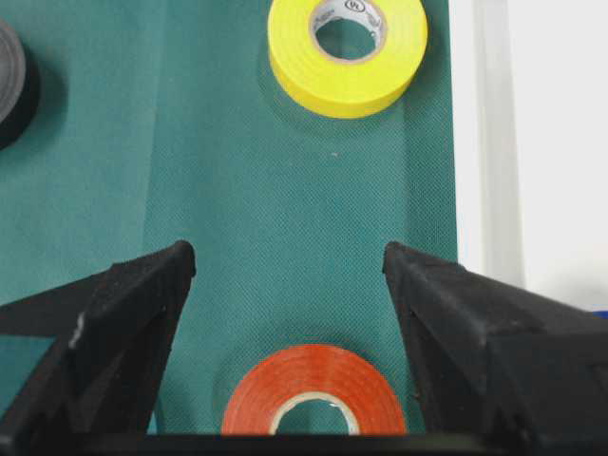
distance camera the point at 372,35
Give it in centimetres. Number only. -> 30.0
Tell me how far into the scene the point at 578,110 sits, measured from the camera. Give it in centimetres. Number only. -> 29.6
From where this photo was taken, how far away is the point at 264,266? Give it in centimetres. Number only. -> 27.7
What is the distance between the camera and the point at 598,49? Give it in centimetres. Number only. -> 30.3
What's the distance to the point at 396,198 from the camera position? Give it in centimetres. Number only. -> 28.6
So how far away from us is the point at 444,108 in this picture? Give it in centimetres. Number only. -> 29.5
